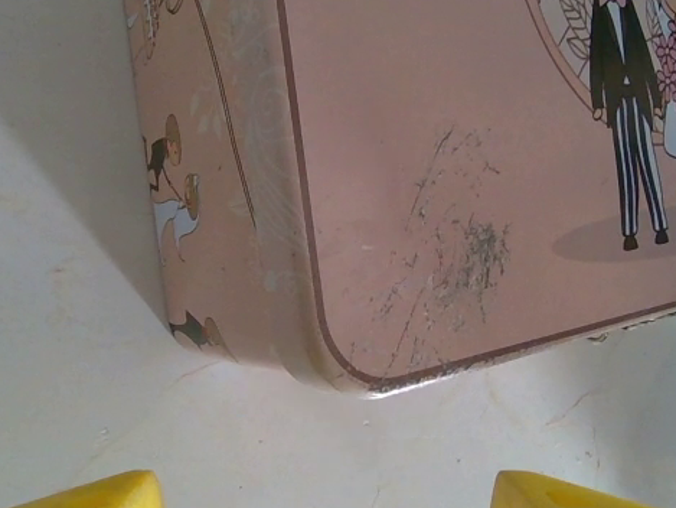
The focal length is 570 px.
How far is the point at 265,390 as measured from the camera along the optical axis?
0.176 meters

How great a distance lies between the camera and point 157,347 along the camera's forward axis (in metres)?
0.158

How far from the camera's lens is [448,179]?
0.107m

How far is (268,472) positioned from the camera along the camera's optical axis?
6.84 inches

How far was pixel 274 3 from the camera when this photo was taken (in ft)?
0.297

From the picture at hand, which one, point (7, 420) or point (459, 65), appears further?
point (7, 420)

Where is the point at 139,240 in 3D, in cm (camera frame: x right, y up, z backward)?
(-5.6, 0.4, -15.8)

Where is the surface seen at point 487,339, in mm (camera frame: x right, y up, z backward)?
(29, -17, -109)

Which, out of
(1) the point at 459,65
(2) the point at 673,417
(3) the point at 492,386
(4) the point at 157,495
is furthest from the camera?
(2) the point at 673,417

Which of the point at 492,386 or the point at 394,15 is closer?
the point at 394,15

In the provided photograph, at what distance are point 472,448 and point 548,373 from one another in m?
0.056

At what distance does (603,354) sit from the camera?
0.914ft

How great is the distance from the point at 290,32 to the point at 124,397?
4.28 inches

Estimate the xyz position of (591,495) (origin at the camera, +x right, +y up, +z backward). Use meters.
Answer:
(0.036, -0.034, -0.079)

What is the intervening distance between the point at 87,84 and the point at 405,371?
11.9 centimetres

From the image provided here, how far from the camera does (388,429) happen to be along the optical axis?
0.201m

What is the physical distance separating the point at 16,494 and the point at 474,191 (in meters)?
0.131

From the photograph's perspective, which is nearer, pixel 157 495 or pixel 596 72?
pixel 157 495

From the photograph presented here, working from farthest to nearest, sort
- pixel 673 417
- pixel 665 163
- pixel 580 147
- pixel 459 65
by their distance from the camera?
pixel 673 417
pixel 665 163
pixel 580 147
pixel 459 65

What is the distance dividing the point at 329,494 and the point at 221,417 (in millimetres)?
49

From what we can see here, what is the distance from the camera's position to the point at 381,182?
0.320ft

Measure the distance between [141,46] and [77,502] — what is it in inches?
4.74

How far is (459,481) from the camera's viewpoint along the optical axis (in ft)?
0.718
